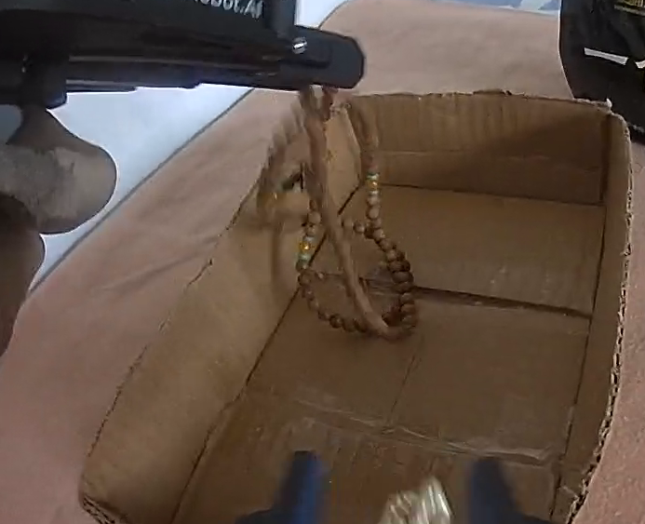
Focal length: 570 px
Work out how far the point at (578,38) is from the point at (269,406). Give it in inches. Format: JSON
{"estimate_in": 11.1}
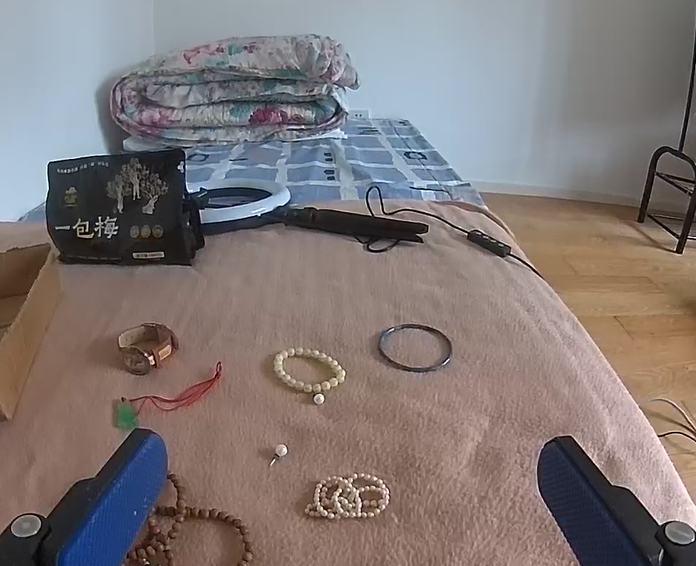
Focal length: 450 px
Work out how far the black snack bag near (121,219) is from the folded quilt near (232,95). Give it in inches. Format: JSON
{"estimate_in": 31.7}
